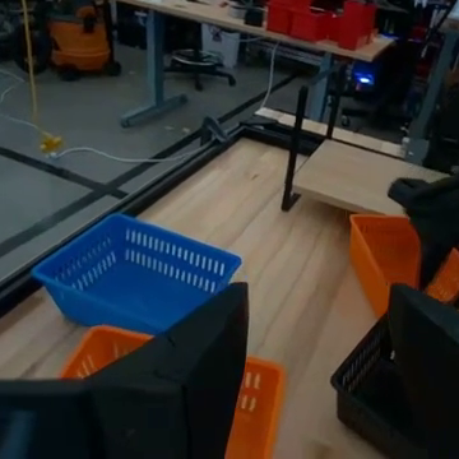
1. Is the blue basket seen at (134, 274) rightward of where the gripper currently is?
no
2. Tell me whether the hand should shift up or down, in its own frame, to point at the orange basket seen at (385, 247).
down
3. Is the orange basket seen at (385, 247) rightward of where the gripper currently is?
yes
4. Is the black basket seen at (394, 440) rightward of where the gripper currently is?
yes
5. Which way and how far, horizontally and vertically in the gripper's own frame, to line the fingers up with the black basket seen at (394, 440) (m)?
right by 0.068m and down by 0.191m
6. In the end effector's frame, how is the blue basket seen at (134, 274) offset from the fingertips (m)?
left by 0.176m, down by 0.137m and forward by 0.303m
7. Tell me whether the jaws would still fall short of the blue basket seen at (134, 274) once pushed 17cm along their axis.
yes
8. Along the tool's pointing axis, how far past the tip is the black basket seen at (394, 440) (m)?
0.136m
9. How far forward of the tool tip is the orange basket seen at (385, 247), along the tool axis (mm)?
385mm
